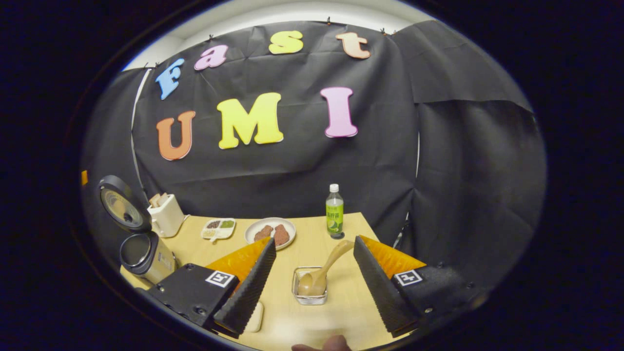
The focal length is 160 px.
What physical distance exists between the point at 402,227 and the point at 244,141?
1.175 m

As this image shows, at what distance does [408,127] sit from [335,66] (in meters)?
0.554

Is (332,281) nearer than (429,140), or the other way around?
(332,281)

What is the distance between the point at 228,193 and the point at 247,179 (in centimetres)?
15.1

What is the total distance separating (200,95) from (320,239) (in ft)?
3.335

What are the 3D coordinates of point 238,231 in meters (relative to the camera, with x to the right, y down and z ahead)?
(-0.319, 0.257, 0.577)

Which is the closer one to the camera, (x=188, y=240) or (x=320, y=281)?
(x=320, y=281)

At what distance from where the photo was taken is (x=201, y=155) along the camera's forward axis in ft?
2.225

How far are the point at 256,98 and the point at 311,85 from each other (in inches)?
11.38

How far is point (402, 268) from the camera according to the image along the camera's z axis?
74 millimetres

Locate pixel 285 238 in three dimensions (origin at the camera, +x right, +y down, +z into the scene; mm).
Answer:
(-99, 247, 524)

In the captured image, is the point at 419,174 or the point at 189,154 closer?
the point at 189,154

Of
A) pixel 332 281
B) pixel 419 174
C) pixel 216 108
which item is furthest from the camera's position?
pixel 419 174

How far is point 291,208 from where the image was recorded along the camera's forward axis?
0.826m

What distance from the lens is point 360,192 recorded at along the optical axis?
82.1 centimetres

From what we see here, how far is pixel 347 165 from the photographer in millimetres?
777

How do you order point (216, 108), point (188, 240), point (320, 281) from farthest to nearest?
point (216, 108) > point (188, 240) > point (320, 281)

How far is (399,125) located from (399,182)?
0.371m

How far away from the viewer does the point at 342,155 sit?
29.98 inches

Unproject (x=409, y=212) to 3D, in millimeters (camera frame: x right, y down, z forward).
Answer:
(629, 251, 850)

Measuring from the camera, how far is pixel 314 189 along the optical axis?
0.804 meters

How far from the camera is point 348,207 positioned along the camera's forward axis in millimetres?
844

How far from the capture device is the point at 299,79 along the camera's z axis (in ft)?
2.085
